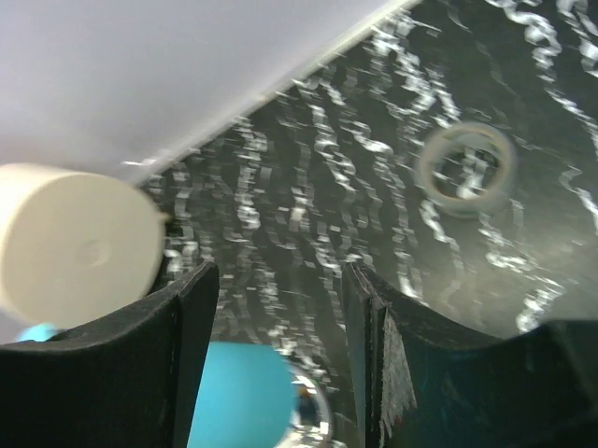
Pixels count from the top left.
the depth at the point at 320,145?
Approx. 53.1 cm
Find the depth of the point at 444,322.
Approx. 8.4 cm
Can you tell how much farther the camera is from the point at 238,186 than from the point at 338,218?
Approx. 10.2 cm
